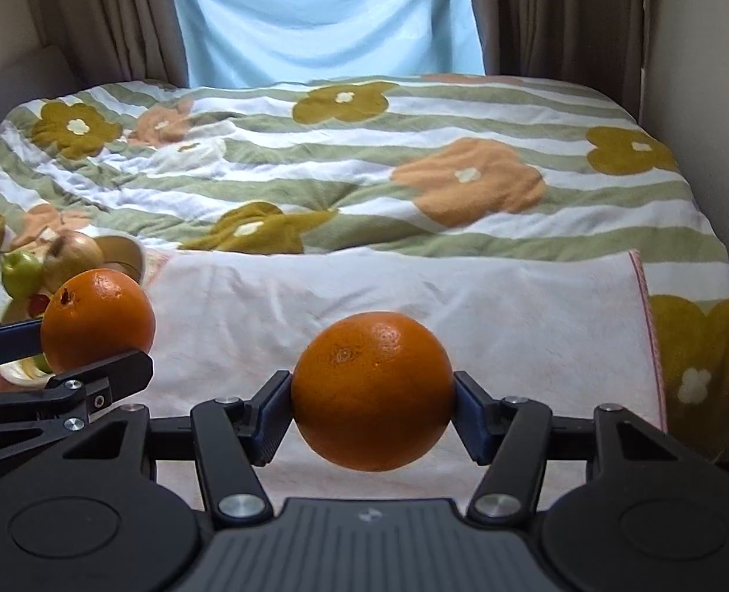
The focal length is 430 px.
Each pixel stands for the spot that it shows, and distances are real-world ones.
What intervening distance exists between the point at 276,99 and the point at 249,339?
3.155 ft

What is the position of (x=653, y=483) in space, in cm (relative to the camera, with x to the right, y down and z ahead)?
(4.7, 3.1, 5.5)

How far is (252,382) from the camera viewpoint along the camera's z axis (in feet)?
1.02

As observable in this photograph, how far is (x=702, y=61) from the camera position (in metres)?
0.68

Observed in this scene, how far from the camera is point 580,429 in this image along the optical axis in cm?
8.8

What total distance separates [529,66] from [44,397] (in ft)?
4.84

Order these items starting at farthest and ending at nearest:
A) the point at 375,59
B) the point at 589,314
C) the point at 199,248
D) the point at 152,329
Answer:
the point at 375,59 → the point at 199,248 → the point at 589,314 → the point at 152,329

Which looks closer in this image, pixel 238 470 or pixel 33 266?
pixel 238 470

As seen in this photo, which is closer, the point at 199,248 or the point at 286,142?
the point at 199,248

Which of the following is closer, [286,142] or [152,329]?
[152,329]

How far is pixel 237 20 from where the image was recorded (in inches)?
53.06

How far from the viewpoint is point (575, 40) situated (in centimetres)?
107.2

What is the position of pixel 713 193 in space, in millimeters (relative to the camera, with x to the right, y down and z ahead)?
(808, -227, 747)

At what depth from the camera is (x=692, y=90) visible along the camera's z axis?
30.07 inches

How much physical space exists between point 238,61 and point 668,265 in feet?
5.21

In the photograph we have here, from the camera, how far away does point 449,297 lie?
1.129ft

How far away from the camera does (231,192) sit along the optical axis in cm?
86.9

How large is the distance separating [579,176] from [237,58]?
1.35 metres

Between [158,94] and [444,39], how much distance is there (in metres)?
1.05

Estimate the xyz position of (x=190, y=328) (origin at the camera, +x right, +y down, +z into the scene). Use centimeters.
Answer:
(-15.0, 2.9, 35.4)

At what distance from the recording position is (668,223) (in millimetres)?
569

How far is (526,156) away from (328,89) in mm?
613

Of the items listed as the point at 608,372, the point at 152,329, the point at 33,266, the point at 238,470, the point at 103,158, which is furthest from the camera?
the point at 103,158
